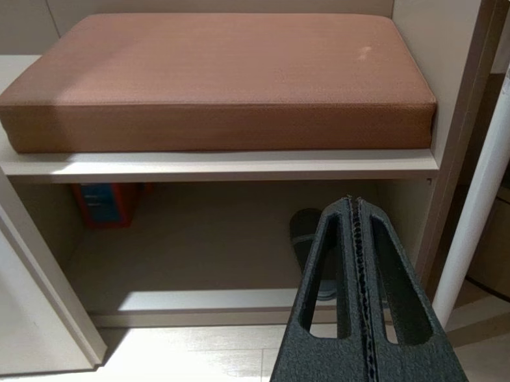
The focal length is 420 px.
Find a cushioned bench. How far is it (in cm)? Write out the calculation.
Position in the image: (219, 78)
Endpoints: (10, 84), (424, 80)
Span in pixels = sqrt((424 - 10)^2 + (84 - 80)^2) = 414 px
True span: about 66.8 cm
Depth = focal length * true span / span in pixels = 420 * 66.8 / 414 = 67.8 cm
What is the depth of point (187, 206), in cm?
112.6
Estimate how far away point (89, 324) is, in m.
0.825
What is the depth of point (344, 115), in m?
0.659
